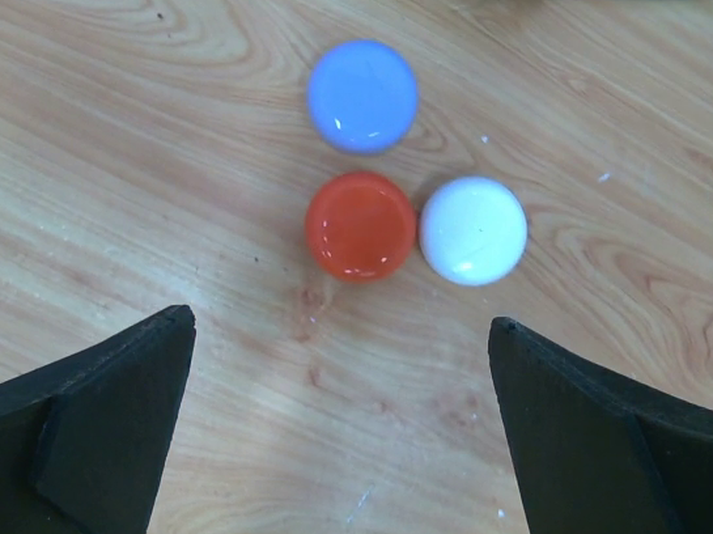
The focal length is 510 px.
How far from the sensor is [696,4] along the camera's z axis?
0.261 metres

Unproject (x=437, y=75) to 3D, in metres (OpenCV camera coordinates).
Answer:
(0.039, -0.092, 0.244)

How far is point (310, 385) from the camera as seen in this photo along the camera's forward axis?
240 mm

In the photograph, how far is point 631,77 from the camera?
10.14 inches

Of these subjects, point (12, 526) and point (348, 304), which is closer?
point (12, 526)

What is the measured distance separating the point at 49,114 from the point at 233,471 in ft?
0.599

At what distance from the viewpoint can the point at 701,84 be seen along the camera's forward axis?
263mm

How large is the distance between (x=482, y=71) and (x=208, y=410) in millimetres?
206

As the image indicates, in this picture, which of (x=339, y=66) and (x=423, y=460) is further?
(x=423, y=460)

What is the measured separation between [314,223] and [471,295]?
0.281 ft

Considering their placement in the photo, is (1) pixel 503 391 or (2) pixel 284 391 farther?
(2) pixel 284 391

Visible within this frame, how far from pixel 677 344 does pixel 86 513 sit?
275mm

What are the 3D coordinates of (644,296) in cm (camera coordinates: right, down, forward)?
(14.5, 1.5, 26.1)

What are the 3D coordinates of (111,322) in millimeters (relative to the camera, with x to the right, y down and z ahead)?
(-111, 25, 227)

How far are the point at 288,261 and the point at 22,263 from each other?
118 millimetres

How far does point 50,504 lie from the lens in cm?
8.0

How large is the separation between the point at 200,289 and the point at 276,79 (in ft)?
0.339

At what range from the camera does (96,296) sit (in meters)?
0.226

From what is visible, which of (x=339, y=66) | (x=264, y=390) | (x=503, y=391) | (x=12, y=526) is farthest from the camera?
(x=264, y=390)

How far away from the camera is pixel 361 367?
0.797ft

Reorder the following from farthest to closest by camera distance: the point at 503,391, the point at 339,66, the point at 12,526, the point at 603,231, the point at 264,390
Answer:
1. the point at 603,231
2. the point at 264,390
3. the point at 339,66
4. the point at 503,391
5. the point at 12,526

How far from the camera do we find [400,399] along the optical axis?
246mm

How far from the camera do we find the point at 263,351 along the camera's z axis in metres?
0.237
